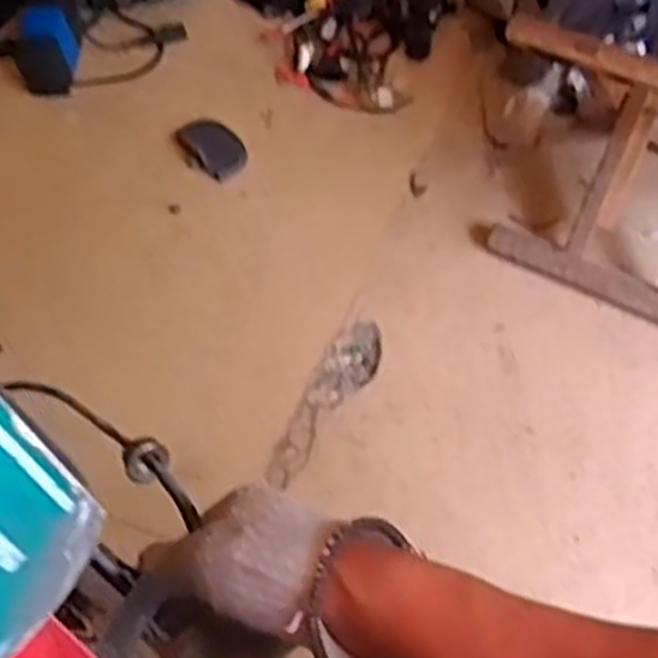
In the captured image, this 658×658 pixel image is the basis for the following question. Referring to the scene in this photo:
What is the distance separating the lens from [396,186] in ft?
3.67

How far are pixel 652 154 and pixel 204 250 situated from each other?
531mm

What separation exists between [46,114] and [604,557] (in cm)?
87.8

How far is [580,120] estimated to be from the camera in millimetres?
1151

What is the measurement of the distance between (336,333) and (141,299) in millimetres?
212

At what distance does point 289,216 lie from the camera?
3.587 feet

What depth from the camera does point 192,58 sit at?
1267 mm

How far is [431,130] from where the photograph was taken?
1168 mm

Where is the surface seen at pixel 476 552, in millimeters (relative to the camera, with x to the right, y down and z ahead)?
(141, 214, 853)

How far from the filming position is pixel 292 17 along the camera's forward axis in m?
1.29

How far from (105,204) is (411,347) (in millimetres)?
433

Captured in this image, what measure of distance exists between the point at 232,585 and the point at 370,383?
1.837 feet

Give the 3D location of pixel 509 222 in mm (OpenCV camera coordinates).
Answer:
(210, -121, 1067)

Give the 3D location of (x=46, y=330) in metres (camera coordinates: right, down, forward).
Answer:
(-0.302, 0.006, 1.036)

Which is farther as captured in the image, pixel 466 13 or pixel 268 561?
pixel 466 13

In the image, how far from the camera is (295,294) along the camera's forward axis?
1028 mm

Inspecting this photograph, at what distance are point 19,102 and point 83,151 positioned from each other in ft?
0.37

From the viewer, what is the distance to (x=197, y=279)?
1.04 m

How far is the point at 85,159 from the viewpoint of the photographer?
1209mm

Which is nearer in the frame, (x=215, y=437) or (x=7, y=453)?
(x=7, y=453)

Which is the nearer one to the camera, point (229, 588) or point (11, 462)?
point (11, 462)

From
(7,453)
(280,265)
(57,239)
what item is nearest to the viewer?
(7,453)

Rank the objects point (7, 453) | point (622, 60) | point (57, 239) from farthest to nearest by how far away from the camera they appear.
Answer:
point (57, 239) > point (622, 60) > point (7, 453)
